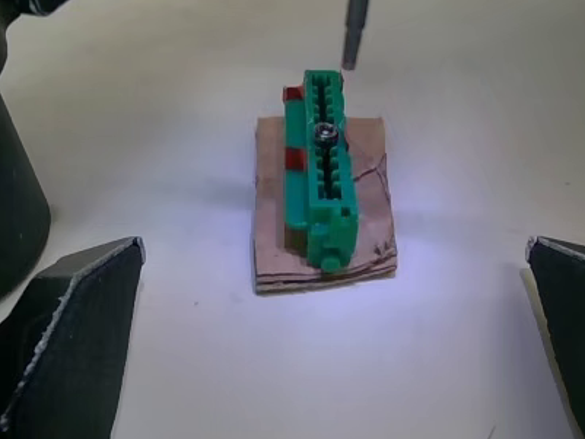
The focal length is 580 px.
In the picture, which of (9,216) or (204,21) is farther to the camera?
(204,21)

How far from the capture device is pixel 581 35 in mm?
182

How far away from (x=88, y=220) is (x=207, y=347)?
41mm

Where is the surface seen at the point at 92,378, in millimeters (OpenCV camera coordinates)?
(-27, 21, 76)

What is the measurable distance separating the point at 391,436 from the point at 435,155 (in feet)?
0.234

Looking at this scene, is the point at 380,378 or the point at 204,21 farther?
the point at 204,21

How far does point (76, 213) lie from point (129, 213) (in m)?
0.011

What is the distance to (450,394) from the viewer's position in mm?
97

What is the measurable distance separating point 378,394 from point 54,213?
0.255 ft

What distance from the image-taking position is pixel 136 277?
105 millimetres

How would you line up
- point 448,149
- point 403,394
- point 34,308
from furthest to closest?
1. point 448,149
2. point 403,394
3. point 34,308

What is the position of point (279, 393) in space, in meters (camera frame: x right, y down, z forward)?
(-0.002, 0.029, 0.098)

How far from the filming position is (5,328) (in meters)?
0.066

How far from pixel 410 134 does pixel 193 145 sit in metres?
0.054

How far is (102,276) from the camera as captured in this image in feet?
0.274

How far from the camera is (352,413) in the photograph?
95mm

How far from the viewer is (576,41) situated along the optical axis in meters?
0.179

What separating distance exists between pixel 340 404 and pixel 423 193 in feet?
0.179

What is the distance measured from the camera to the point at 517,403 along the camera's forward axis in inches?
3.78

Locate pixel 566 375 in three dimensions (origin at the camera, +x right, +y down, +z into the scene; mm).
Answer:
(42, 24, 88)

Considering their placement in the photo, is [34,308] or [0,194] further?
[0,194]

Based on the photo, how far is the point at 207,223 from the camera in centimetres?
12.5

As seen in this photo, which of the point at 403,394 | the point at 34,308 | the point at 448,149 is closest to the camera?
the point at 34,308
